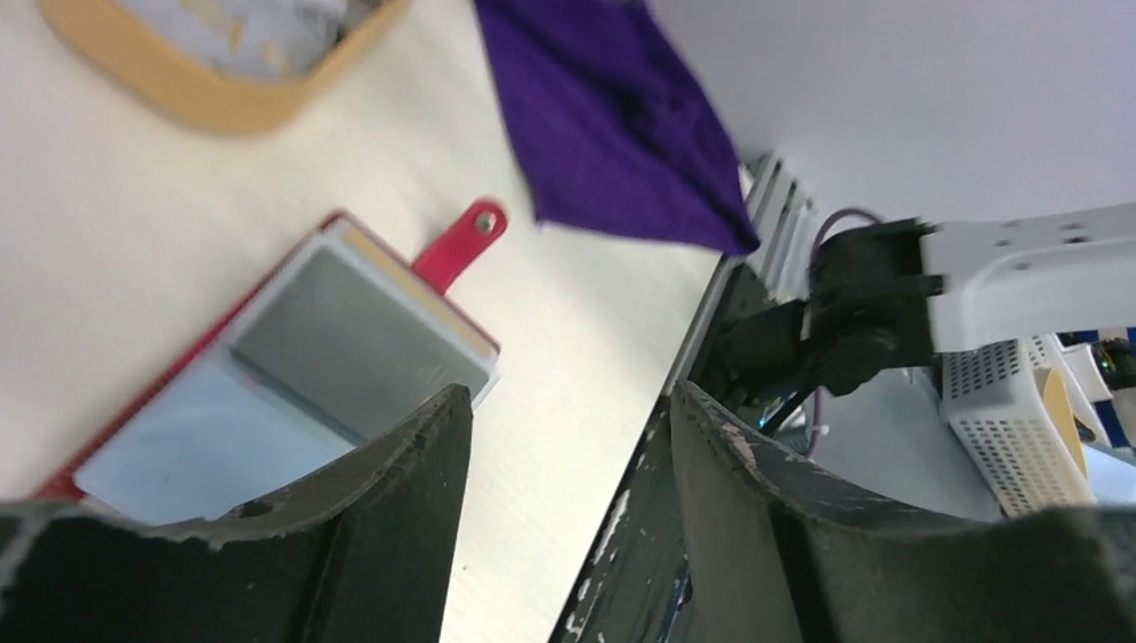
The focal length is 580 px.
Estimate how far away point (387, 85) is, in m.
0.313
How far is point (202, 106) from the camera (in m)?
0.222
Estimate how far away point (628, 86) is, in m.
0.428
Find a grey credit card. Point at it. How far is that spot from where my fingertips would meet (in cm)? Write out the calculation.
Where the fingertips would meet: pixel (569, 396), depth ≈ 14.9 cm
Grey credit card: pixel (336, 342), depth ≈ 22.7 cm
Forward = object depth - fingertip depth = 22.7 - 14.9 = 7.8 cm
Right of the fingertips ≈ -9.3 cm
Down from the fingertips ≈ -1.1 cm
Total distance = √(forward² + right² + down²) = √(7.8² + (-9.3)² + (-1.1)²) = 12.2 cm
